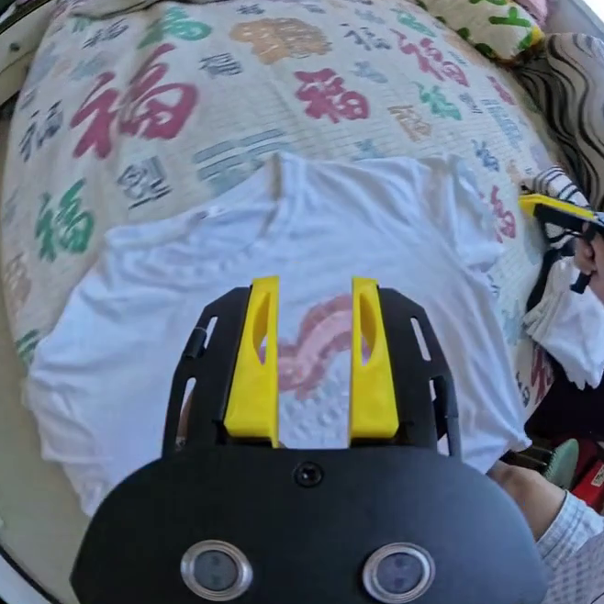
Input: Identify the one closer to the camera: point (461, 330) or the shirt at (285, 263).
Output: shirt at (285, 263)
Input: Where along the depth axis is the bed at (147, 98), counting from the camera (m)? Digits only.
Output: 0.247
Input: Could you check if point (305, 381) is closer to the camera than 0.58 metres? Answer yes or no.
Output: yes
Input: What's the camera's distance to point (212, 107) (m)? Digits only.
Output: 0.277
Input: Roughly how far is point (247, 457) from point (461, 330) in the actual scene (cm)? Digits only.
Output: 36.8
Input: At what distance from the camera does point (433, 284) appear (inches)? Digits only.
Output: 12.8
